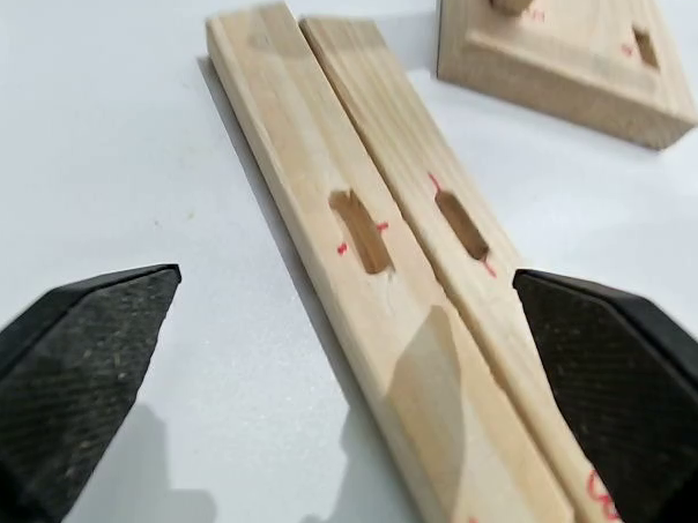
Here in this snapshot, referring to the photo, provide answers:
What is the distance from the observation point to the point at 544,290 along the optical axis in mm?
84

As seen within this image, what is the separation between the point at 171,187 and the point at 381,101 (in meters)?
0.100

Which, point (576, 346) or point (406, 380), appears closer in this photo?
point (576, 346)

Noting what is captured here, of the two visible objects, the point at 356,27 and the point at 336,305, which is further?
the point at 356,27

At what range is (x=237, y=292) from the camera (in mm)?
130

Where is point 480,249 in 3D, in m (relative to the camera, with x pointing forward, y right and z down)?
(0.146, 0.055, -0.005)

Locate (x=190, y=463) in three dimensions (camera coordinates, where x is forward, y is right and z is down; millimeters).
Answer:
(107, -49, 62)

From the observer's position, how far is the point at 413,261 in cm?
13.1

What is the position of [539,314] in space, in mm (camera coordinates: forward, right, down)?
(86, 47, 13)

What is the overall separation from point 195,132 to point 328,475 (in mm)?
146

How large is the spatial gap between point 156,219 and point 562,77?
216 mm

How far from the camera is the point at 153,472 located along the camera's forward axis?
104mm

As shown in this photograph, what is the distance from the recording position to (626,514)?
6.0cm

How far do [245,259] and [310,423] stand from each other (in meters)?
0.065

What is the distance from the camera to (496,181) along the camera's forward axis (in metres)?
0.180

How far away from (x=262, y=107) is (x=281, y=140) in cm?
1.8

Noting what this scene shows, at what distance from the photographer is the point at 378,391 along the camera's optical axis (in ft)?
0.365

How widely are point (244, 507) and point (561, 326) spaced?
0.104 m

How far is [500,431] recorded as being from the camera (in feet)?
0.368

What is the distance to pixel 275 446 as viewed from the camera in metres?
0.114

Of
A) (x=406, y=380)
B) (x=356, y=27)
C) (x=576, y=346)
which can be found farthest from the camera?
(x=356, y=27)

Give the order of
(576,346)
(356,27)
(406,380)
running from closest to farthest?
(576,346), (406,380), (356,27)

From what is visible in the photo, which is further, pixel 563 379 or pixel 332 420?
pixel 332 420
